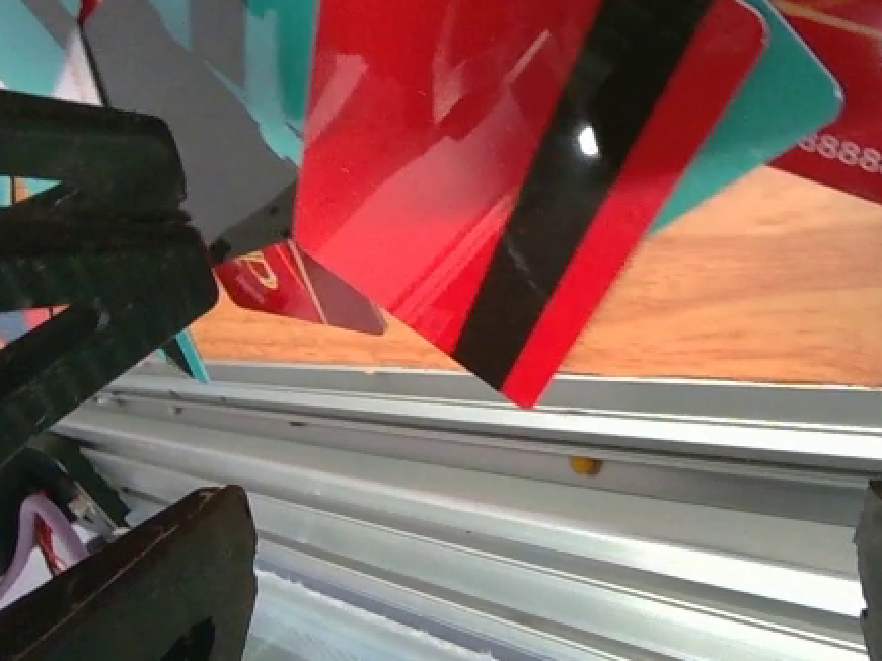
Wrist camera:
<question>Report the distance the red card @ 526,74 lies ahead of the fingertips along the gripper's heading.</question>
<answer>About 2.7 centimeters.</answer>
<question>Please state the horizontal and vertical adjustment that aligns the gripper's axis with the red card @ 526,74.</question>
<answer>0.4 centimeters to the left / 4.8 centimeters up.</answer>
